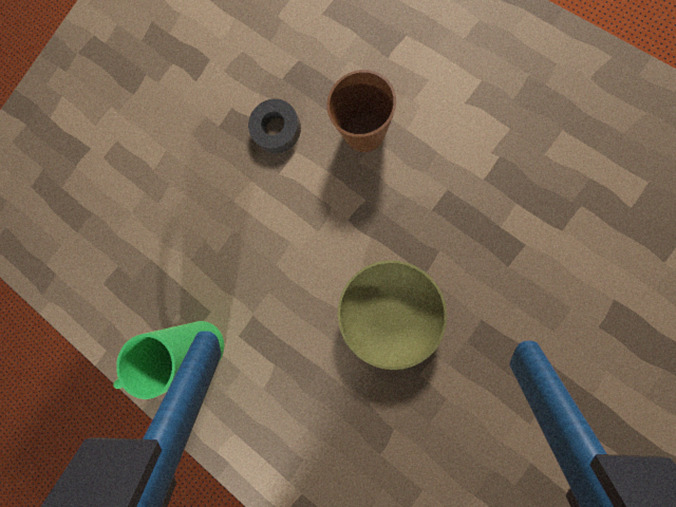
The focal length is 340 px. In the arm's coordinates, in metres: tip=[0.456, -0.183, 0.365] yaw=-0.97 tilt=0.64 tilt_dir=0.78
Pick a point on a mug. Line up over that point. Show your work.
Mug: at (153, 359)
Spot straight below the gripper: (379, 299)
Error right in the picture ≈ -0.264 m
Error up in the picture ≈ -0.080 m
Picture right, in the arm's axes = (cos(yaw), sin(yaw)) = (cos(-0.97), sin(-0.97)) = (0.565, -0.825)
Picture up, in the arm's axes = (-sin(yaw), cos(yaw)) = (0.825, 0.565)
Move = error right × picture right + error up × picture up = -0.264 × (0.565, -0.825) + (-0.080) × (0.825, 0.565) = (-0.215, 0.173) m
Target = tip + move = (0.456, -0.183) + (-0.215, 0.173) = (0.241, -0.010) m
Distance to move = √((-0.215)² + 0.173²) = 0.276 m
Already lined up (within 0.02 m)? 0.276 ≥ 0.02, so no
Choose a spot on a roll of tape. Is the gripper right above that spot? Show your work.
Roll of tape: at (268, 114)
Spot straight below the gripper: (379, 299)
Error right in the picture ≈ -0.151 m
Error up in the picture ≈ 0.238 m
Picture right, in the arm's axes = (cos(yaw), sin(yaw)) = (cos(-0.97), sin(-0.97)) = (0.565, -0.825)
Picture up, in the arm's axes = (-sin(yaw), cos(yaw)) = (0.825, 0.565)
Move = error right × picture right + error up × picture up = -0.151 × (0.565, -0.825) + 0.238 × (0.825, 0.565) = (0.111, 0.259) m
Target = tip + move = (0.456, -0.183) + (0.111, 0.259) = (0.567, 0.076) m
Distance to move = √(0.111² + 0.259²) = 0.282 m
Lined up (within 0.02 m)? 0.282 ≥ 0.02, so no
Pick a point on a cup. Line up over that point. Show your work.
Cup: at (362, 108)
Spot straight below the gripper: (379, 299)
Error right in the picture ≈ -0.027 m
Error up in the picture ≈ 0.242 m
Picture right, in the arm's axes = (cos(yaw), sin(yaw)) = (cos(-0.97), sin(-0.97)) = (0.565, -0.825)
Picture up, in the arm's axes = (-sin(yaw), cos(yaw)) = (0.825, 0.565)
Move = error right × picture right + error up × picture up = -0.027 × (0.565, -0.825) + 0.242 × (0.825, 0.565) = (0.184, 0.159) m
Target = tip + move = (0.456, -0.183) + (0.184, 0.159) = (0.640, -0.024) m
Distance to move = √(0.184² + 0.159²) = 0.243 m
Already lined up (within 0.02 m)? 0.243 ≥ 0.02, so no
